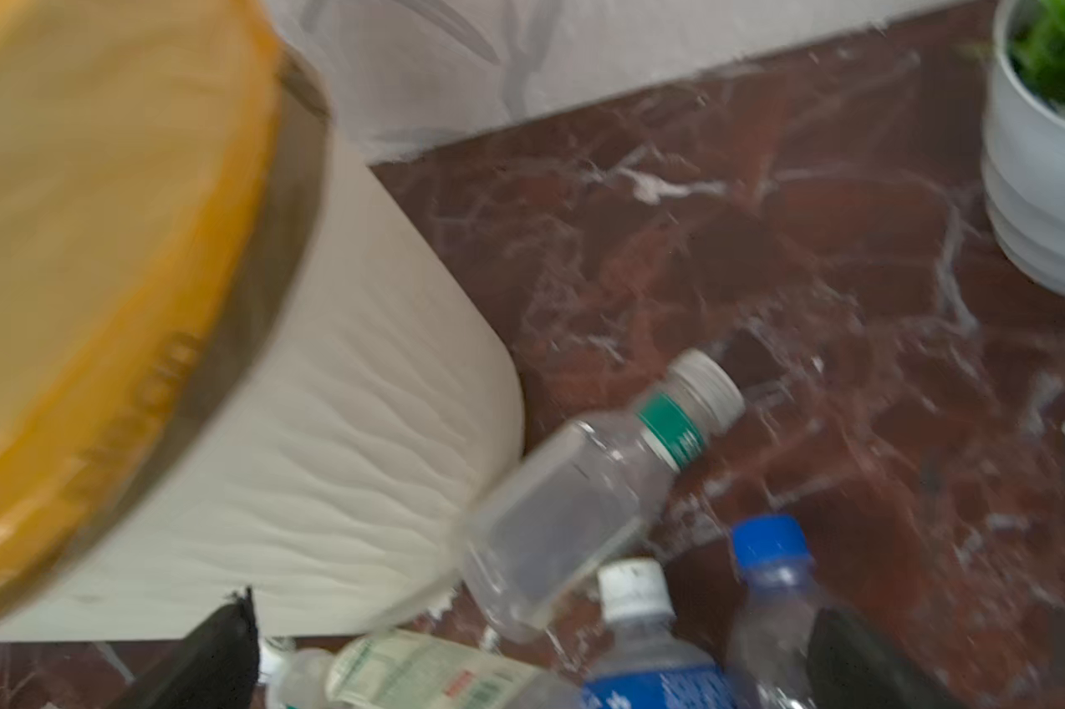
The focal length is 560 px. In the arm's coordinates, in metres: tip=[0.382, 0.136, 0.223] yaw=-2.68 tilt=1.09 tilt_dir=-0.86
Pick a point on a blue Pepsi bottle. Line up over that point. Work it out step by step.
Blue Pepsi bottle: pixel (766, 662)
Going straight down, the gripper lands at: (700, 667)
Gap right in the image ≈ 0.025 m
Gap up in the image ≈ 0.001 m
Image right, in the arm's axes = (cos(yaw), sin(yaw)) = (cos(-2.68), sin(-2.68)) = (-0.895, -0.445)
Image up, in the arm's axes = (-sin(yaw), cos(yaw)) = (0.445, -0.895)
Move = gap right × image right + gap up × image up = 0.025 × (-0.895, -0.445) + 0.001 × (0.445, -0.895) = (-0.022, -0.012) m
Goal = tip + move = (0.382, 0.136) + (-0.022, -0.012) = (0.360, 0.124) m
Length of the move = √((-0.022)² + (-0.012)²) = 0.025 m
Lined up before moving (within 0.02 m)? 0.025 ≥ 0.02, so no
